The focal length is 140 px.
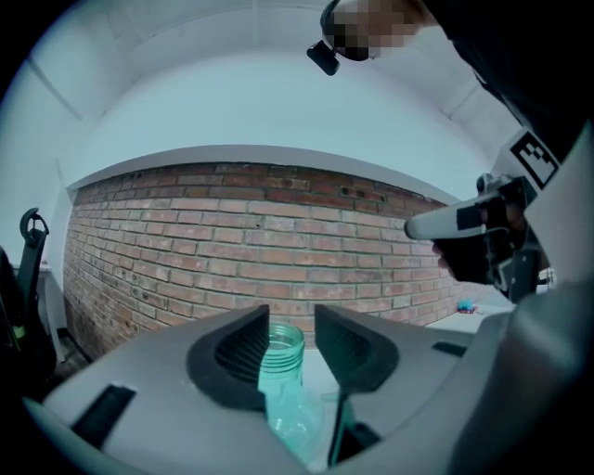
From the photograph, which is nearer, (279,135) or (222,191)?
(279,135)

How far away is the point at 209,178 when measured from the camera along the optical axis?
0.517 m

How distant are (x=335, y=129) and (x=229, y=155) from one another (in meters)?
0.414

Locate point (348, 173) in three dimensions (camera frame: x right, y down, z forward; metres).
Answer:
(0.218, -0.262, 0.522)

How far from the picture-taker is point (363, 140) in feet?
1.498

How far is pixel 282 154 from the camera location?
0.448 metres

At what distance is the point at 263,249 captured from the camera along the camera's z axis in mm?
485

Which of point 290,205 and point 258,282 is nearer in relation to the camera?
point 258,282

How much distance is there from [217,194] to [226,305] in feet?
1.391

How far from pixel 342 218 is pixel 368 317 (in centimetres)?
50.6

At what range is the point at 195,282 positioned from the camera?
437mm

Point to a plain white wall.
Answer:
[277, 101]

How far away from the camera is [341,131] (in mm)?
453

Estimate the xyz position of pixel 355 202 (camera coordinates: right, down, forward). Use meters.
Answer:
(0.253, -0.146, 0.555)

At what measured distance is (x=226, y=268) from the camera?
459mm

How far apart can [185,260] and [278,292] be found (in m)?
0.374

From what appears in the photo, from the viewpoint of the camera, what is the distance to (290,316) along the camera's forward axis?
446mm
